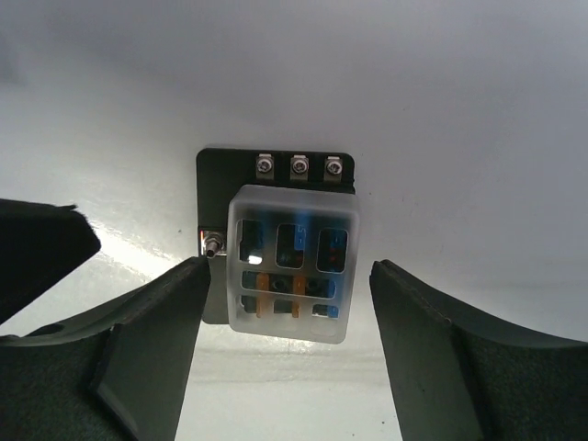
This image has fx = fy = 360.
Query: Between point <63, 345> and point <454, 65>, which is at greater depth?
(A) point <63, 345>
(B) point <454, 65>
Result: (B) point <454, 65>
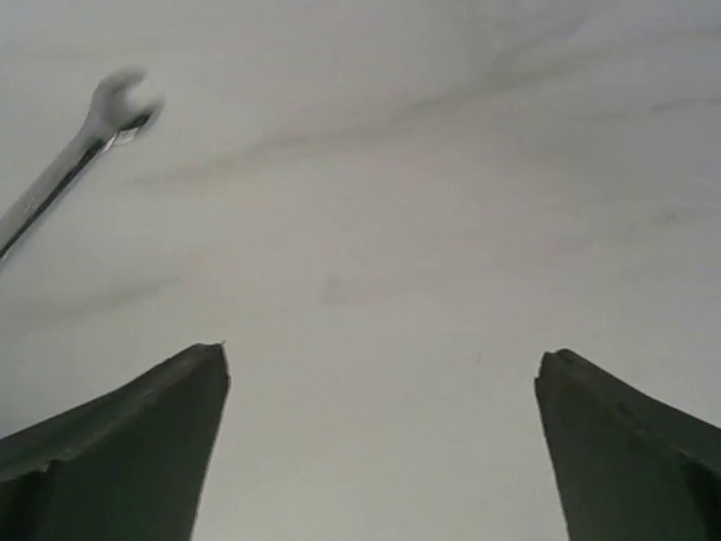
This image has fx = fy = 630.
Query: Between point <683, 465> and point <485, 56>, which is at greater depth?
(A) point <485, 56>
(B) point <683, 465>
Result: (A) point <485, 56>
